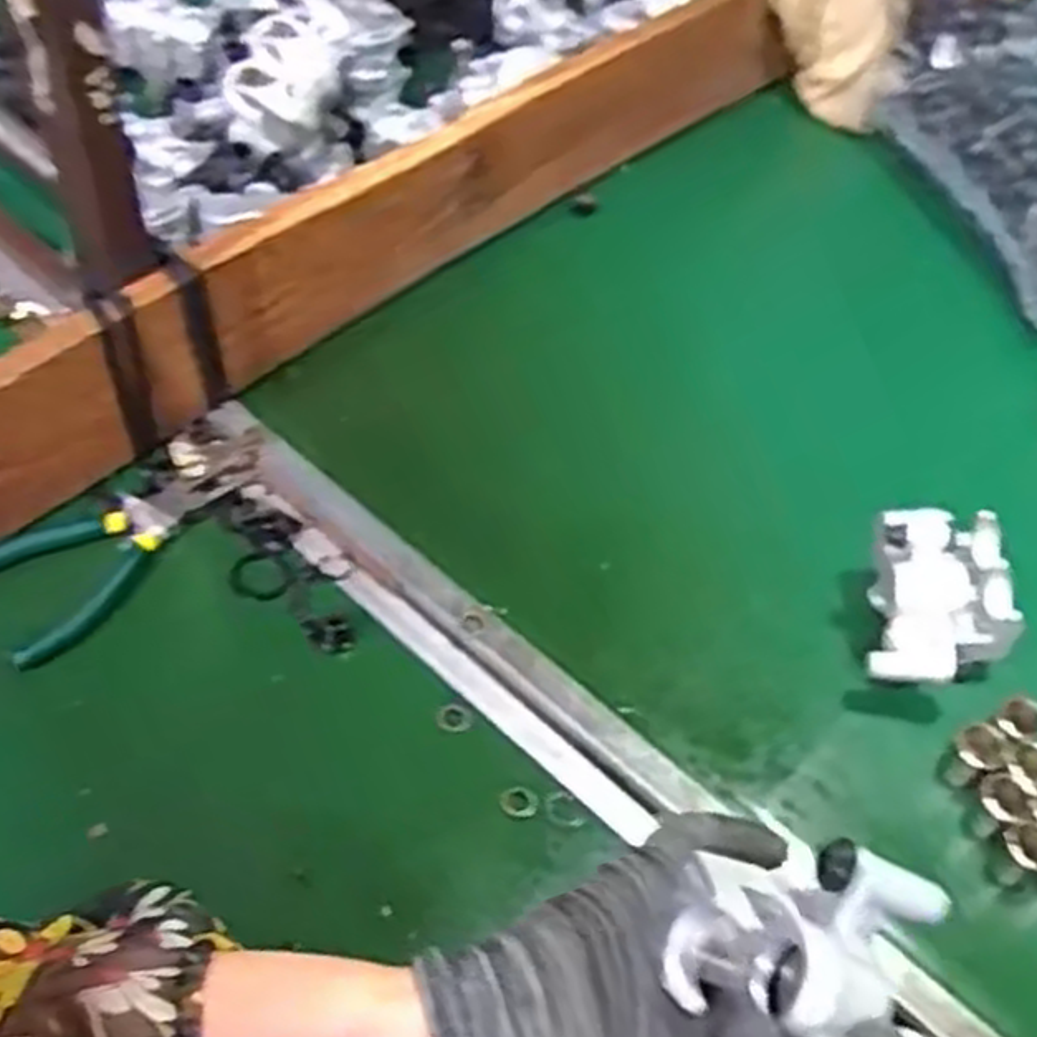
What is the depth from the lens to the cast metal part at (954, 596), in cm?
61.5
